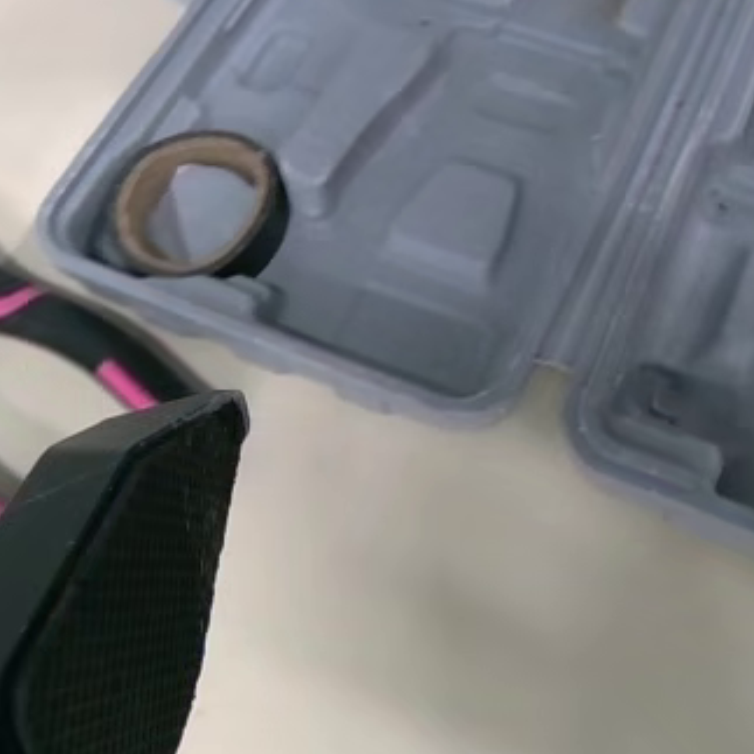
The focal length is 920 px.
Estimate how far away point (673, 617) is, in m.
0.179
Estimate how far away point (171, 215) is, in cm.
21.8
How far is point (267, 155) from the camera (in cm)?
22.2
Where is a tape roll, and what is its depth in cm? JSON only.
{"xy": [239, 155], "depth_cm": 22.2}
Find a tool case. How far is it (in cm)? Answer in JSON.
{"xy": [629, 171], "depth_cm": 20.9}
